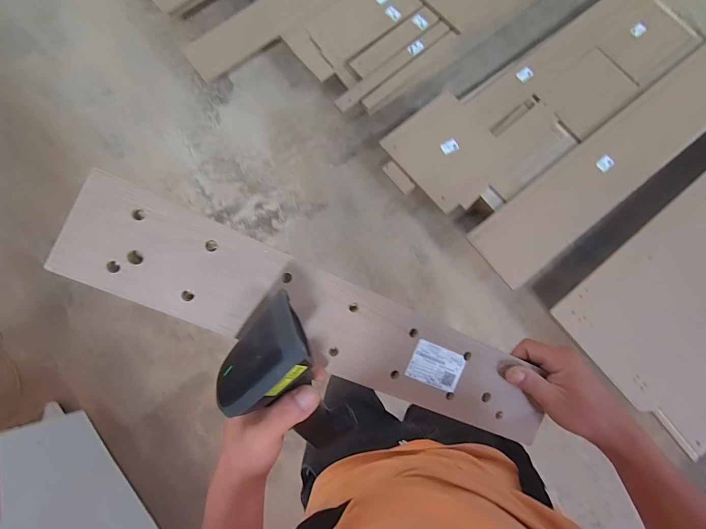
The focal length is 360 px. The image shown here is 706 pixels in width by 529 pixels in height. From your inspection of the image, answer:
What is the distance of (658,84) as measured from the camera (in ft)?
5.311

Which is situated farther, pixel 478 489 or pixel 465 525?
pixel 478 489

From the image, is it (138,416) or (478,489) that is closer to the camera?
(478,489)

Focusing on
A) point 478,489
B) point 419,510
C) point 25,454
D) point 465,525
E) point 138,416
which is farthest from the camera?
point 138,416

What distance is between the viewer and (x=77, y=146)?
1.467 meters

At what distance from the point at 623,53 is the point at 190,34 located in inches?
74.33

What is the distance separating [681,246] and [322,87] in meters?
1.523

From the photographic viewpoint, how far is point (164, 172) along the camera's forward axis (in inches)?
58.37

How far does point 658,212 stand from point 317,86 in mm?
1484

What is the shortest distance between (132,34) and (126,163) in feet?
1.820

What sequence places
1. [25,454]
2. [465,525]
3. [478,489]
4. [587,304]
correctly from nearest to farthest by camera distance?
[465,525]
[478,489]
[25,454]
[587,304]

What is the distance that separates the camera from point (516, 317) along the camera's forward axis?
1.408 meters

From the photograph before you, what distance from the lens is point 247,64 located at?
5.136 ft

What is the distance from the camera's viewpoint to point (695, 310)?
125.0 cm

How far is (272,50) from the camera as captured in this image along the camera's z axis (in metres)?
1.547

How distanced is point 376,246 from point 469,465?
41.12 inches

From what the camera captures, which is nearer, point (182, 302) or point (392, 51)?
point (182, 302)

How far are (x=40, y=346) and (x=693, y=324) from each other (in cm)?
237.1

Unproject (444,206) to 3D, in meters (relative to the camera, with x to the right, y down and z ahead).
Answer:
(0.339, -0.214, 1.326)

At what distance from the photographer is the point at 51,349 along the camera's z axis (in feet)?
4.449

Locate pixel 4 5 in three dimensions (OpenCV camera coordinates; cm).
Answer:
(-151.6, -112.7, 155.3)

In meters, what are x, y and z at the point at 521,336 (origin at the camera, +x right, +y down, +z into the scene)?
(0.655, 0.280, 1.391)

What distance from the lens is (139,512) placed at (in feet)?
3.798
